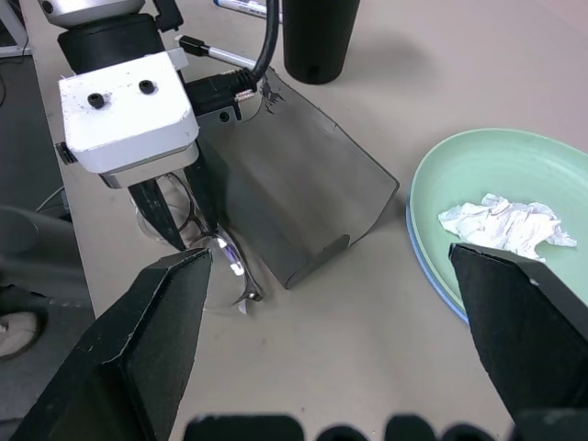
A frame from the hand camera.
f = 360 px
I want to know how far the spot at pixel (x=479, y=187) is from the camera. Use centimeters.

About 30.1 centimeters from the camera.

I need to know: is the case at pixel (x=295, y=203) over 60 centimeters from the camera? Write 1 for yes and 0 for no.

0

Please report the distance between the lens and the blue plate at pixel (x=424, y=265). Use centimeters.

It's 25.0 centimeters away.

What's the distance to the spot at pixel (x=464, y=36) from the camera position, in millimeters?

Roughly 413 millimeters from the viewpoint.

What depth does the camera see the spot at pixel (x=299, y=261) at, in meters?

0.246 meters or so.

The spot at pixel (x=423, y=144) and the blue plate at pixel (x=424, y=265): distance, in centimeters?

That's roughly 13.5 centimeters.

